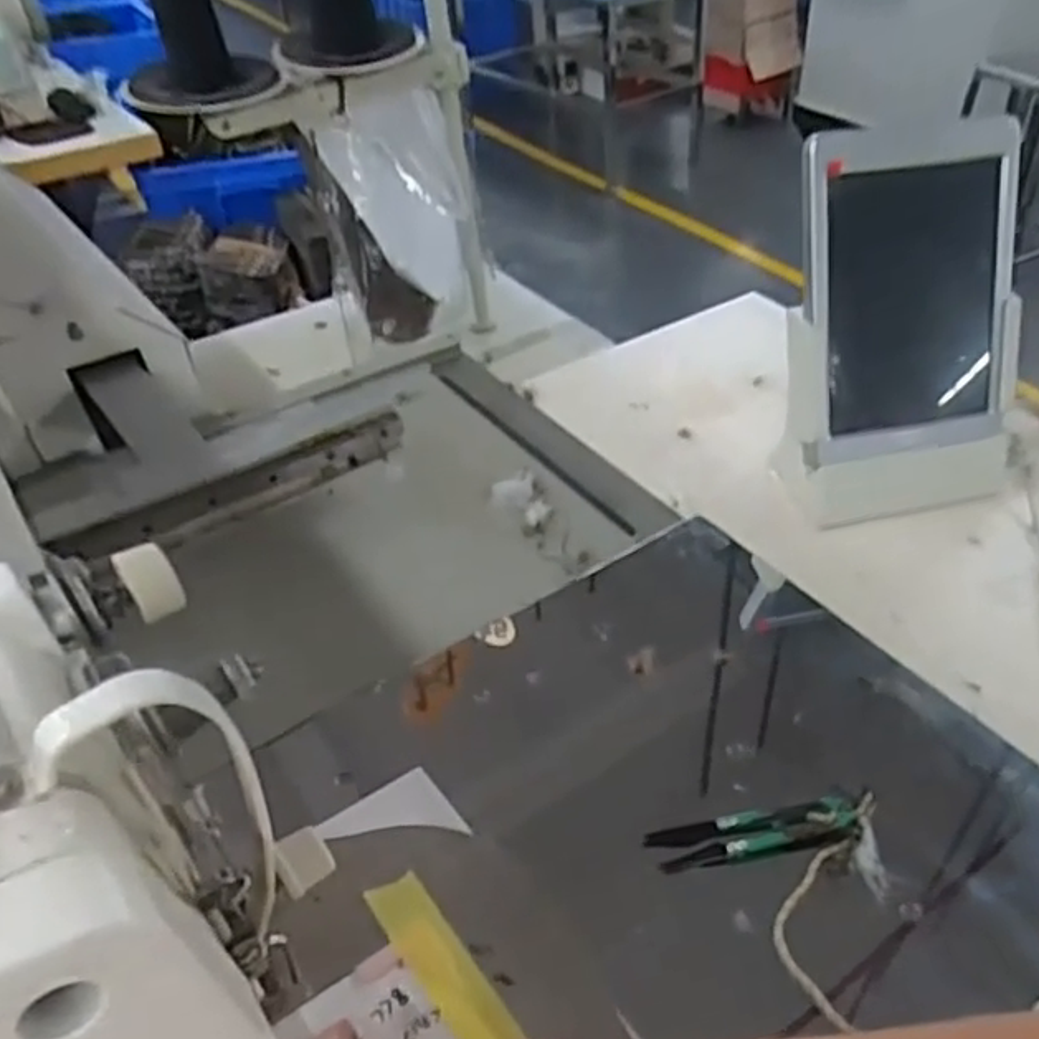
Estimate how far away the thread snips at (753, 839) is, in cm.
47.0
